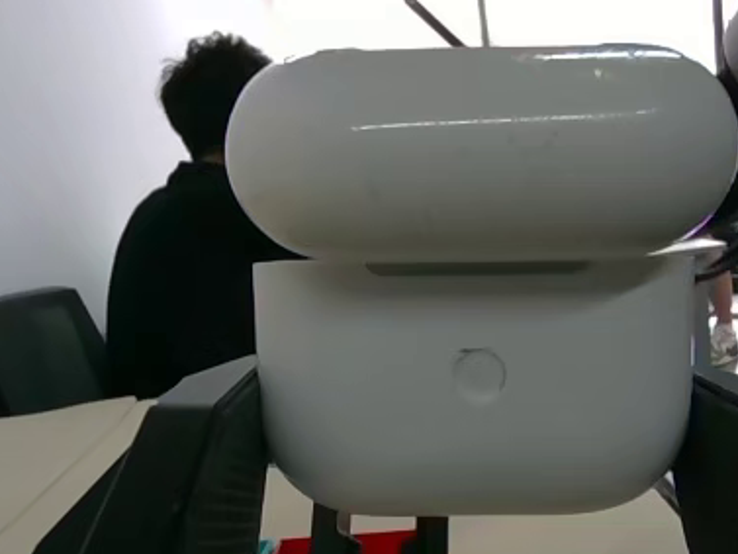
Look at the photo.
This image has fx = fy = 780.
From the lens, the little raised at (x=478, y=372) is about nine centimetres away.
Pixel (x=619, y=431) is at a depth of eight centimetres.
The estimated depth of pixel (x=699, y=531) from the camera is eight centimetres.
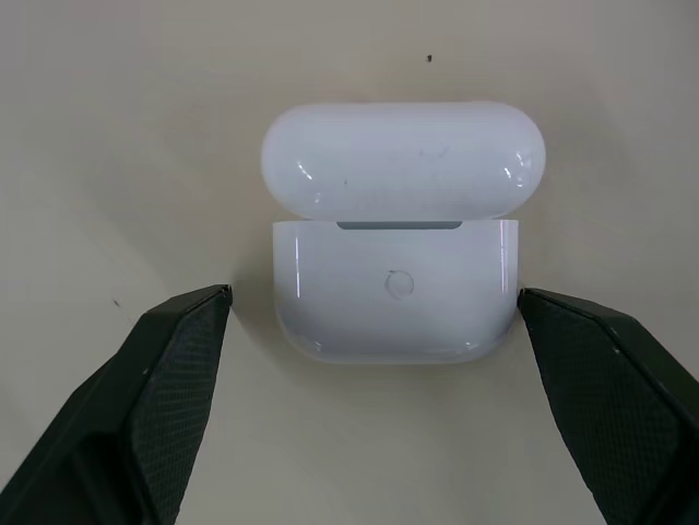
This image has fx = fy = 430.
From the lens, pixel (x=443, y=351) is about nine centimetres away.
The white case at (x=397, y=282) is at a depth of nine centimetres.
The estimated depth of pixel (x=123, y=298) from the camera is eleven centimetres.
